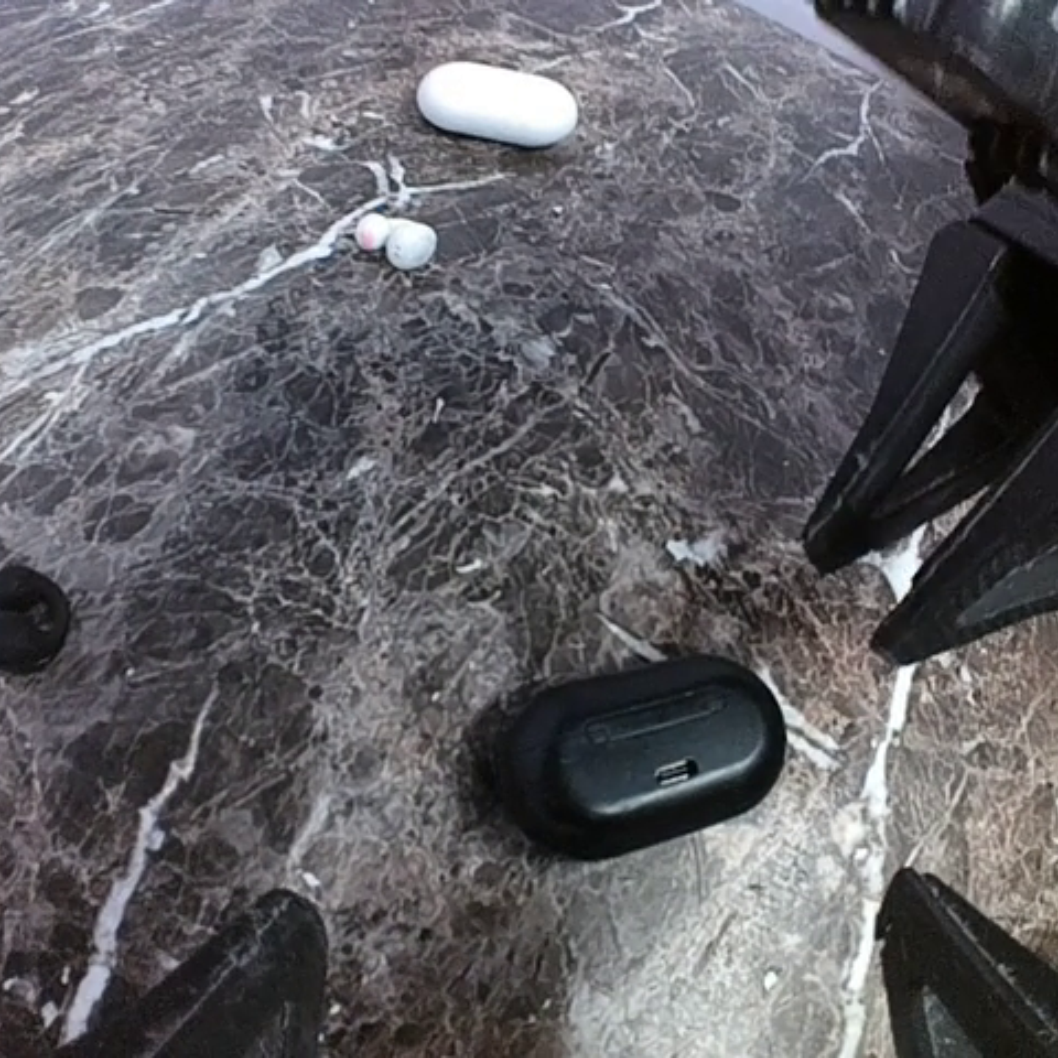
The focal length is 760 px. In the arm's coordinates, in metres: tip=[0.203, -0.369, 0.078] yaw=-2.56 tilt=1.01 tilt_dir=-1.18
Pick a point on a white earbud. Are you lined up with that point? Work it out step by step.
White earbud: at (397, 239)
Spot straight below the gripper: (521, 943)
Gap right in the image ≈ -0.050 m
Gap up in the image ≈ 0.195 m
Image right, in the arm's axes = (cos(yaw), sin(yaw)) = (cos(-2.56), sin(-2.56)) = (-0.836, -0.549)
Image up, in the arm's axes = (-sin(yaw), cos(yaw)) = (0.549, -0.836)
Move = gap right × image right + gap up × image up = -0.050 × (-0.836, -0.549) + 0.195 × (0.549, -0.836) = (0.149, -0.136) m
Goal = tip + move = (0.203, -0.369) + (0.149, -0.136) = (0.352, -0.505) m
Distance to move = √(0.149² + (-0.136)²) = 0.202 m
Lined up (within 0.02 m)? 0.202 ≥ 0.02, so no
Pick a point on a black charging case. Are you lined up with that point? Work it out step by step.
Black charging case: at (646, 754)
Spot straight below the gripper: (521, 943)
Gap right in the image ≈ 0.022 m
Gap up in the image ≈ 0.038 m
Image right, in the arm's axes = (cos(yaw), sin(yaw)) = (cos(-2.56), sin(-2.56)) = (-0.836, -0.549)
Image up, in the arm's axes = (-sin(yaw), cos(yaw)) = (0.549, -0.836)
Move = gap right × image right + gap up × image up = 0.022 × (-0.836, -0.549) + 0.038 × (0.549, -0.836) = (0.002, -0.044) m
Goal = tip + move = (0.203, -0.369) + (0.002, -0.044) = (0.205, -0.413) m
Distance to move = √(0.002² + (-0.044)²) = 0.044 m
Lined up (within 0.02 m)? 0.044 ≥ 0.02, so no
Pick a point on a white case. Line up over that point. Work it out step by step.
White case: at (497, 104)
Spot straight below the gripper: (521, 943)
Gap right in the image ≈ -0.027 m
Gap up in the image ≈ 0.286 m
Image right, in the arm's axes = (cos(yaw), sin(yaw)) = (cos(-2.56), sin(-2.56)) = (-0.836, -0.549)
Image up, in the arm's axes = (-sin(yaw), cos(yaw)) = (0.549, -0.836)
Move = gap right × image right + gap up × image up = -0.027 × (-0.836, -0.549) + 0.286 × (0.549, -0.836) = (0.180, -0.224) m
Goal = tip + move = (0.203, -0.369) + (0.180, -0.224) = (0.383, -0.593) m
Distance to move = √(0.180² + (-0.224)²) = 0.287 m
Lined up before the move (within 0.02 m)? 0.287 ≥ 0.02, so no
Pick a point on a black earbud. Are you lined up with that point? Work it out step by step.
Black earbud: at (23, 618)
Spot straight below the gripper: (521, 943)
Gap right in the image ≈ -0.122 m
Gap up in the image ≈ 0.056 m
Image right, in the arm's axes = (cos(yaw), sin(yaw)) = (cos(-2.56), sin(-2.56)) = (-0.836, -0.549)
Image up, in the arm's axes = (-sin(yaw), cos(yaw)) = (0.549, -0.836)
Move = gap right × image right + gap up × image up = -0.122 × (-0.836, -0.549) + 0.056 × (0.549, -0.836) = (0.133, 0.020) m
Goal = tip + move = (0.203, -0.369) + (0.133, 0.020) = (0.336, -0.349) m
Distance to move = √(0.133² + 0.020²) = 0.134 m
Lined up (within 0.02 m)? 0.134 ≥ 0.02, so no
